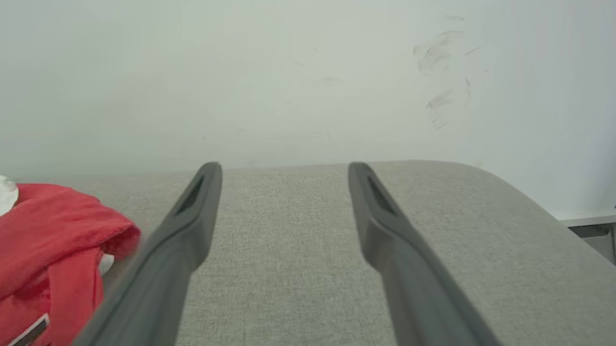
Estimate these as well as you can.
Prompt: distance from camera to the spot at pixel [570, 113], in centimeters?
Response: 65

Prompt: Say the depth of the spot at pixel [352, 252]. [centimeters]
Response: 28

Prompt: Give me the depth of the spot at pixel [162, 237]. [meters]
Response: 0.08

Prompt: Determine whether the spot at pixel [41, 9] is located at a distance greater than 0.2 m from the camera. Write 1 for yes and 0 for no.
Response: 1

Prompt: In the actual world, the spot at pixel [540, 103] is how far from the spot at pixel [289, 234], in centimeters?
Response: 60

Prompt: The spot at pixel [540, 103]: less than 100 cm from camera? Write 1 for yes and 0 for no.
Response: 1

